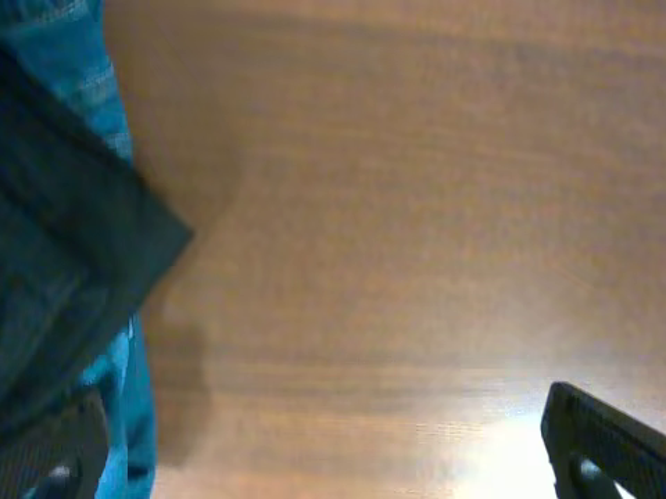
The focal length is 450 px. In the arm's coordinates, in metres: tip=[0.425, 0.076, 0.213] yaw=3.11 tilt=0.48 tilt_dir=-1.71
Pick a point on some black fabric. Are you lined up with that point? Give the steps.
Black fabric: at (32, 236)
Spot straight below the gripper: (309, 304)
Offset right in the image ≈ -0.129 m
Offset up in the image ≈ 0.040 m
Image right, in the arm's axes = (cos(yaw), sin(yaw)) = (cos(3.11), sin(3.11)) = (-1.000, 0.032)
Image up, in the arm's axes = (-sin(yaw), cos(yaw)) = (-0.032, -1.000)
Move = offset right × image right + offset up × image up = -0.129 × (-1.000, 0.032) + 0.040 × (-0.032, -1.000) = (0.128, -0.044) m
New position = tip + move = (0.425, 0.076) + (0.128, -0.044) = (0.553, 0.032) m
Length of the move = √(0.128² + (-0.044)²) = 0.135 m
Lined up (within 0.02 m)? 0.135 ≥ 0.02, so no
